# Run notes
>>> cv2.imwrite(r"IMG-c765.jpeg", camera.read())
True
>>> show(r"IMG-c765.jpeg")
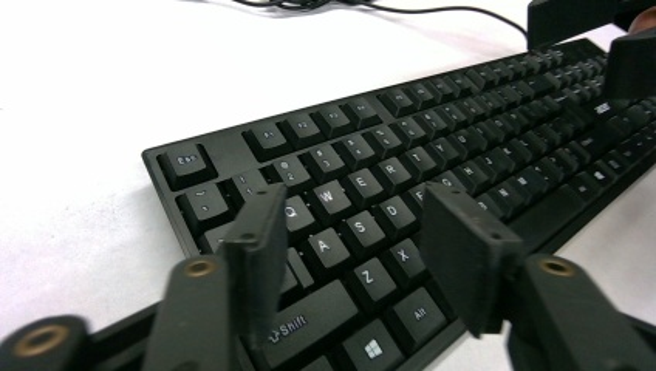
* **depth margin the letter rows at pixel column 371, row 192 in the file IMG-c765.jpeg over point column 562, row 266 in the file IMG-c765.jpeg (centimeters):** 9
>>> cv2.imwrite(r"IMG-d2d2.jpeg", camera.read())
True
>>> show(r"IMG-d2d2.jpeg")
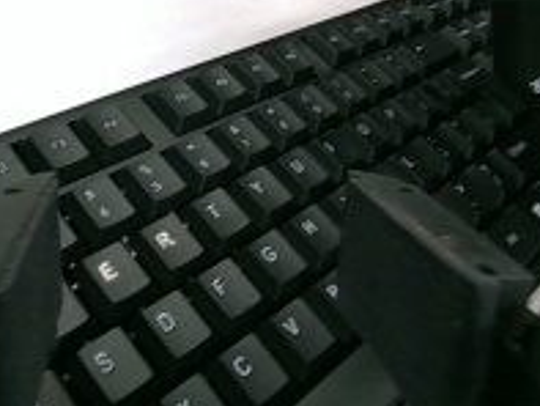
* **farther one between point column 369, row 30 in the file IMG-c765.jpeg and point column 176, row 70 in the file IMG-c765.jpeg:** point column 369, row 30 in the file IMG-c765.jpeg
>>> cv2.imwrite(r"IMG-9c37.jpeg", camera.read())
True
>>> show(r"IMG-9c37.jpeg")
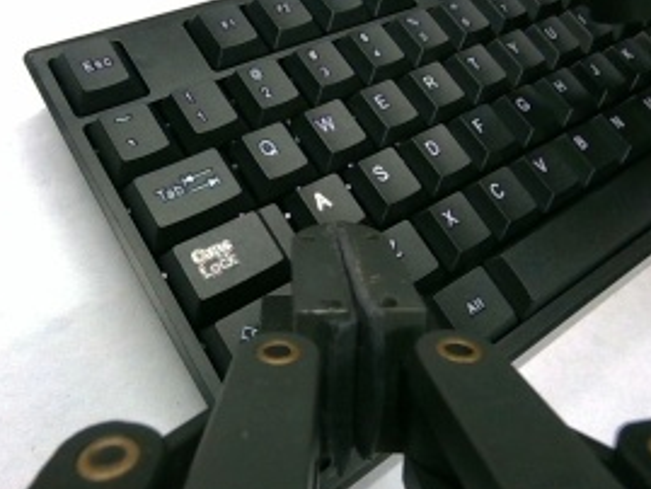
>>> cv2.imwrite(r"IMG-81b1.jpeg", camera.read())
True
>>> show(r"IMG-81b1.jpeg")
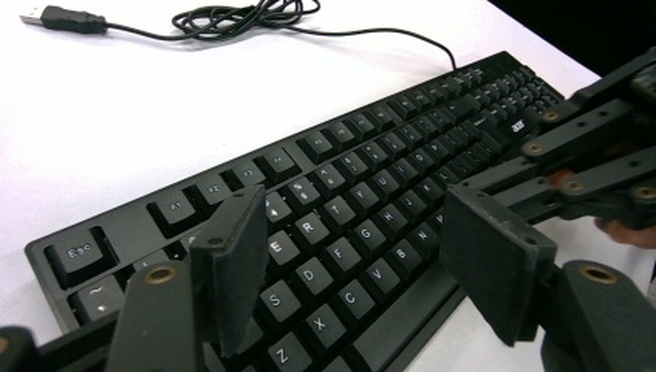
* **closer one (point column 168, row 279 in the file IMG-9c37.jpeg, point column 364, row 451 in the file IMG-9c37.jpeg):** point column 364, row 451 in the file IMG-9c37.jpeg
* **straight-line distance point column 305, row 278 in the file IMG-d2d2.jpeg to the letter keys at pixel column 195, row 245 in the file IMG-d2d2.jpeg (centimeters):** 3
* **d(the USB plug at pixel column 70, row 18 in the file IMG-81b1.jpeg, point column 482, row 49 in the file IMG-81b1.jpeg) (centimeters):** 39
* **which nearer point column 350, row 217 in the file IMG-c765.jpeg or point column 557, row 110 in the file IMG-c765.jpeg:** point column 350, row 217 in the file IMG-c765.jpeg
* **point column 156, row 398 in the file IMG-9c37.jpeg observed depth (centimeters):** 12
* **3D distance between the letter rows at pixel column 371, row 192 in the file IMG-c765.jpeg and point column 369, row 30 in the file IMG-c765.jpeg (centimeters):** 19
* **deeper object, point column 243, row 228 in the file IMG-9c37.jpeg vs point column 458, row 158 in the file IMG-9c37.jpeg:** point column 458, row 158 in the file IMG-9c37.jpeg
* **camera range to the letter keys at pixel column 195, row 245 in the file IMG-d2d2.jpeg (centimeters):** 16
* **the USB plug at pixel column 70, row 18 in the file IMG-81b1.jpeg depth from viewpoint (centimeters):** 22
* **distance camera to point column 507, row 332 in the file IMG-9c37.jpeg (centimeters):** 13
